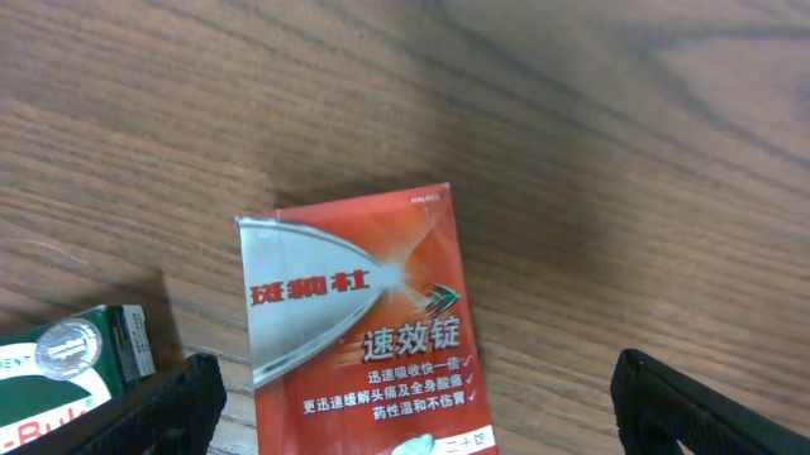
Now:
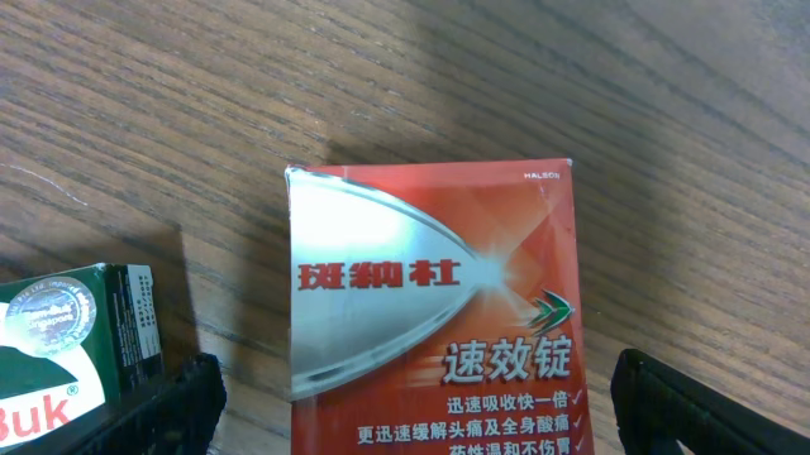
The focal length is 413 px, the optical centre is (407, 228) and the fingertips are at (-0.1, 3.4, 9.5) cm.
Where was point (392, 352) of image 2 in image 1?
[323, 343]
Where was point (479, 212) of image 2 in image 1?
[379, 232]
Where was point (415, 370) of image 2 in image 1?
[342, 355]
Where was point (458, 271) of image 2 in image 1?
[367, 277]
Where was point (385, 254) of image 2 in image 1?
[312, 271]
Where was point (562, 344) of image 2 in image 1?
[451, 322]
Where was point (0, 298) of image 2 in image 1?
[30, 340]
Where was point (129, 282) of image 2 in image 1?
[125, 318]
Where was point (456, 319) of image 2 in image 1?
[369, 313]
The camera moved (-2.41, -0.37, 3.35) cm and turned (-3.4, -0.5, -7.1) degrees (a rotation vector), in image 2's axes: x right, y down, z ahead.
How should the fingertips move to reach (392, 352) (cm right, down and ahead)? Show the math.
In image 1: (323, 343)
Lens distortion: small
With the camera's turn undone = (323, 343) rotated by (3.4, 0.5, 7.1) degrees = (316, 306)
Parallax in x = 316 − 392 = -76 px
Pixels from centre = 316 − 407 = -91 px
Depth = (focal length × move right − pixels from centre × move ahead) / parallax = (413 × (-2.41) − (-91) × 3.35) / (-76) = (-995.33 − (-304.85)) / (-76) = -690.48 / (-76) = 9.1 cm
Right of the camera = (x − centre x) × depth / focal length = (392 − 407) × 9.1 / 413 = -0.3 cm
Down from the camera = (y − centre y) × depth / focal length = (352 − 228) × 9.1 / 413 = 2.7 cm
Offset = (right, down, depth) − fingertips = (-0.3, 2.7, 9.1) − (-0.1, 3.4, 9.5) = (-0.2, -0.7, -0.4) cm
Is that point where the fingertips would close? yes
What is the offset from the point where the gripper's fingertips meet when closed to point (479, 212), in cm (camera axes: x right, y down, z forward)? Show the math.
In image 1: (379, 232)
Lens distortion: small
With the camera's turn undone = (379, 232) rotated by (3.4, 0.5, 7.1) degrees = (384, 204)
Parallax in x = 384 − 479 = -95 px
Pixels from centre = 384 − 407 = -23 px
Depth = (focal length × move right − pixels from centre × move ahead) / parallax = (413 × (-2.41) − (-23) × 3.35) / (-95) = (-995.33 − (-77.05)) / (-95) = -918.28 / (-95) = 9.7 cm
Right of the camera = (x − centre x) × depth / focal length = (479 − 407) × 9.7 / 413 = 1.7 cm
Down from the camera = (y − centre y) × depth / focal length = (212 − 228) × 9.7 / 413 = -0.4 cm
Offset = (right, down, depth) − fingertips = (1.7, -0.4, 9.7) − (-0.1, 3.4, 9.5) = (1.8, -3.8, 0.2) cm
Is that point where the fingertips would close? no
